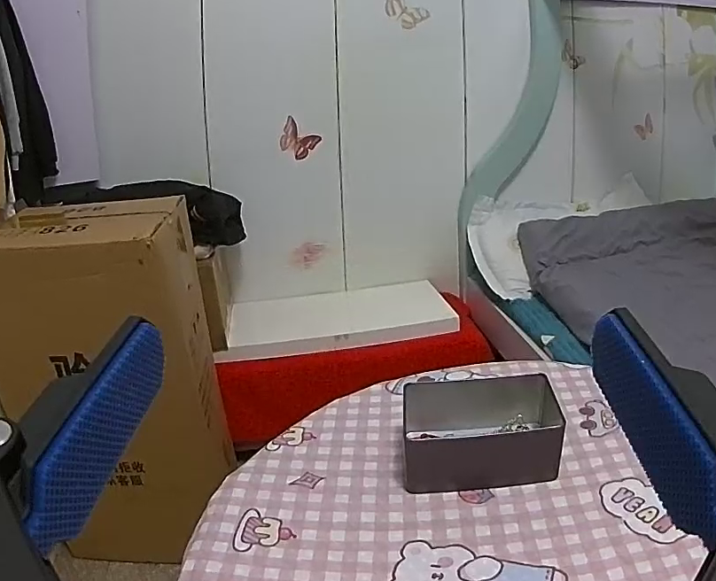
**Question:** how far between the surface at (422, 66) and the surface at (58, 324)
Answer in meters.
**Answer:** 1.22

**Question:** How much distance lies between the surface at (408, 89) and the surface at (477, 559), point to point? Answer in meters.
**Answer:** 1.41

**Question:** What's the range from the camera to the surface at (58, 324)? Answer in meters.
**Answer:** 0.92

**Question:** i need the depth for the surface at (472, 197)
Answer in meters.
**Answer:** 1.67

**Question:** distance camera the surface at (250, 146)
Answer in meters.
**Answer:** 1.54

